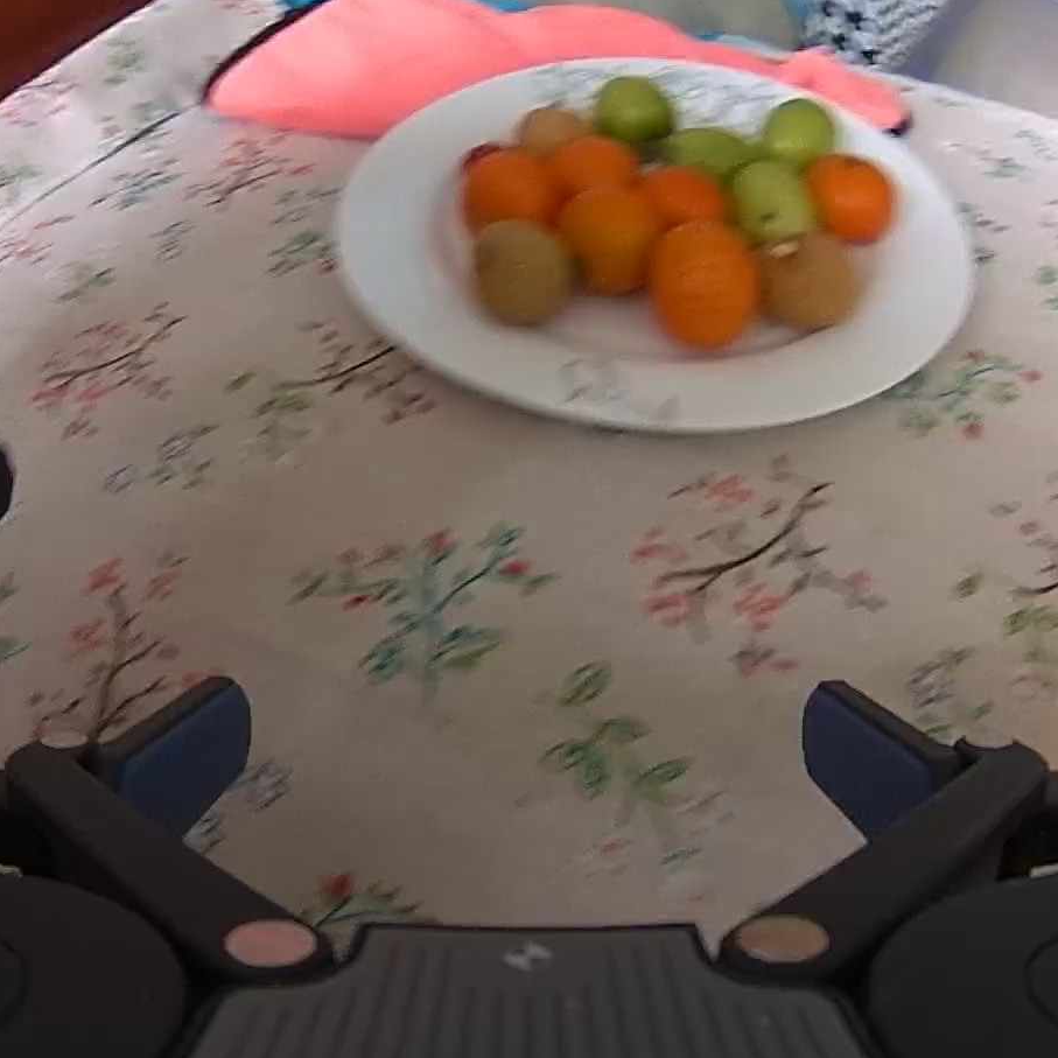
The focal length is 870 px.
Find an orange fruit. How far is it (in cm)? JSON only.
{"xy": [701, 275], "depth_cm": 21.6}
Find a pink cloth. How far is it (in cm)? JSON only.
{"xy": [371, 54], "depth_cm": 33.6}
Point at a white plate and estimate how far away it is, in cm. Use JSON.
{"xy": [597, 365], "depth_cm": 22.5}
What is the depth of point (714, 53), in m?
0.34
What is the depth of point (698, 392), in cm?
21.5
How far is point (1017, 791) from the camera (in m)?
0.07
